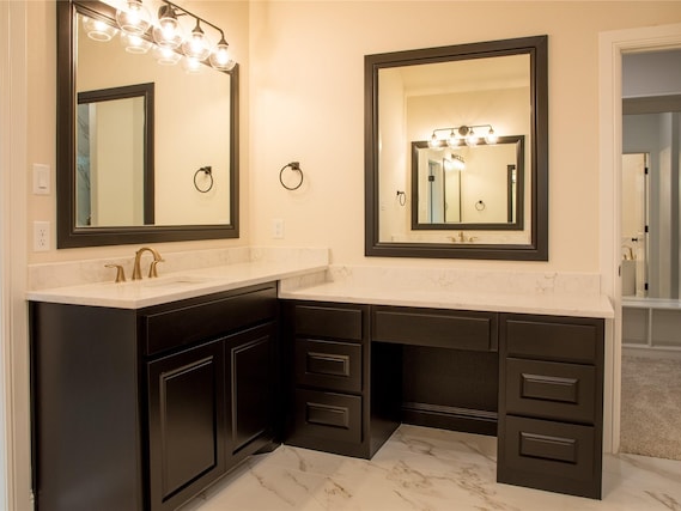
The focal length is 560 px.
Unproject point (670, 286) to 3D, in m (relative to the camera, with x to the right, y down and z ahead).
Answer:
(2.87, 0.27, 4.90)

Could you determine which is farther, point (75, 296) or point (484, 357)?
point (484, 357)

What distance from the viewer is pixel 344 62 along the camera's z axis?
326cm

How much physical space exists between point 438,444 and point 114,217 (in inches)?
77.4

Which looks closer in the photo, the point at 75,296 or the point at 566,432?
the point at 75,296

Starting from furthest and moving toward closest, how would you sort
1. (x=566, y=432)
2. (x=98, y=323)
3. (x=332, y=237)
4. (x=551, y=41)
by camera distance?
1. (x=332, y=237)
2. (x=551, y=41)
3. (x=566, y=432)
4. (x=98, y=323)

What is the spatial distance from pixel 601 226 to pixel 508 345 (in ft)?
2.73

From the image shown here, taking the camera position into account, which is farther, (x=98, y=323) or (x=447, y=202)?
(x=447, y=202)

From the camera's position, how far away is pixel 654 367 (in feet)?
14.3

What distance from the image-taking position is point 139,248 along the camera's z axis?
2.61 meters

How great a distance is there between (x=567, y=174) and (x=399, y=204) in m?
0.89

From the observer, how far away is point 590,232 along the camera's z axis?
2804 mm

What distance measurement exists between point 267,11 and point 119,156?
59.4 inches

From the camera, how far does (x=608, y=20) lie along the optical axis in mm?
2736

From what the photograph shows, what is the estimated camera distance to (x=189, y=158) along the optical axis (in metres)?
2.98

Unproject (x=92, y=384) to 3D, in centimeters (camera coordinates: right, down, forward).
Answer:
(-87, 45, 194)

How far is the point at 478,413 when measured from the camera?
310 cm

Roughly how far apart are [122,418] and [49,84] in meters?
1.29

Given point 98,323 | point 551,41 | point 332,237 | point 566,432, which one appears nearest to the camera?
point 98,323

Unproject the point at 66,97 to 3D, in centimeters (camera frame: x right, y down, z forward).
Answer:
(-108, -62, 219)

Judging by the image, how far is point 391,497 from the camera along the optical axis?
2.36 m

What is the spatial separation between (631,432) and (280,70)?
9.45ft

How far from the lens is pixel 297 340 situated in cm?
283
